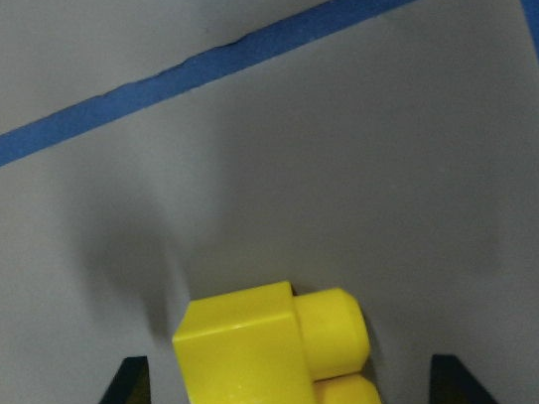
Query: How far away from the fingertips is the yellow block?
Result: About 0.028 m
